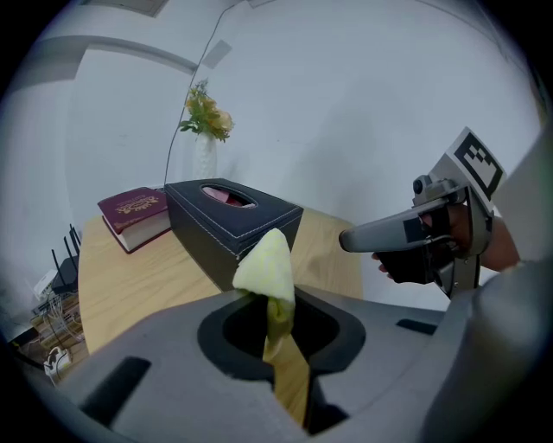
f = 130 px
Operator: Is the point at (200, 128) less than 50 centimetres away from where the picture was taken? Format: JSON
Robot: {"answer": true}
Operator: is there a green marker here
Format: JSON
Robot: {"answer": false}
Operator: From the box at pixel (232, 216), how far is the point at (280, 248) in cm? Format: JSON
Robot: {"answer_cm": 5.8}
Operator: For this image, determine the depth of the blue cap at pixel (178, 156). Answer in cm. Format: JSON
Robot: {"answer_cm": null}
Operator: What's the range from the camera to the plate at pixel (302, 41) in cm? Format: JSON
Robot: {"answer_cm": null}
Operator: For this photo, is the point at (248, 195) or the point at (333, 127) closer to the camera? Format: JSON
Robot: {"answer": "point at (248, 195)"}
